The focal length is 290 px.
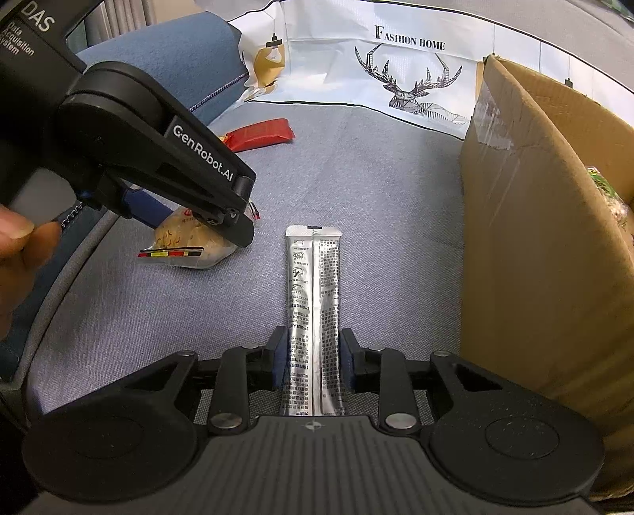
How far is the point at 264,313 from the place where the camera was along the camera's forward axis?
18.2 centimetres

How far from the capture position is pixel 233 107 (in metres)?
0.40

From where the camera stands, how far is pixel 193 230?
16.9 centimetres

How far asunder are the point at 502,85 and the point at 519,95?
4.9cm

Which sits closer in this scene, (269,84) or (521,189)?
(521,189)

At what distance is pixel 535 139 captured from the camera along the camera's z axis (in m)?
0.10

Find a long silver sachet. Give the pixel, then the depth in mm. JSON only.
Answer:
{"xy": [313, 301], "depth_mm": 160}

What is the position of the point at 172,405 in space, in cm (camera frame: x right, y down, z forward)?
(-3.4, 3.3, 5.9)

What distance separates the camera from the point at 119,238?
0.759ft

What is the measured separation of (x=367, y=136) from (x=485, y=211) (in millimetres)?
184

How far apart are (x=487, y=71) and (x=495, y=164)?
0.429 ft

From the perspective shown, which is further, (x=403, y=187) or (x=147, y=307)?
(x=403, y=187)

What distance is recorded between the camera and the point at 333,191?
0.838ft

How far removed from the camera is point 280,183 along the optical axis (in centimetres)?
26.4

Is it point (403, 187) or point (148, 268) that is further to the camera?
point (403, 187)

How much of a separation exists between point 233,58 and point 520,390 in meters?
0.52

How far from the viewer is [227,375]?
0.08 m

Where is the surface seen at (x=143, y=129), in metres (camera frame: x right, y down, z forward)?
(-0.049, -0.039, 0.068)
